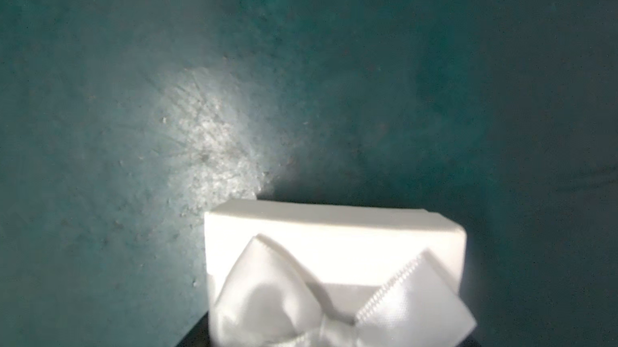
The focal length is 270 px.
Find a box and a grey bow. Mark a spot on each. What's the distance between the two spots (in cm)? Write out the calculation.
Box: at (351, 246), depth ~ 7.2 cm
Grey bow: at (270, 325), depth ~ 7.0 cm
Offset in the image plane ~ 2.8 cm
Depth offset = 7.2 - 7.0 = 0.2 cm
Total distance = sqrt(offset in the image plane**2 + depth offset**2) = sqrt(2.8**2 + 0.2**2) = 2.8 cm
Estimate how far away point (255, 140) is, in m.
0.114
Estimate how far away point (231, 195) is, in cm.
11.5
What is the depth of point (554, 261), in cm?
10.4
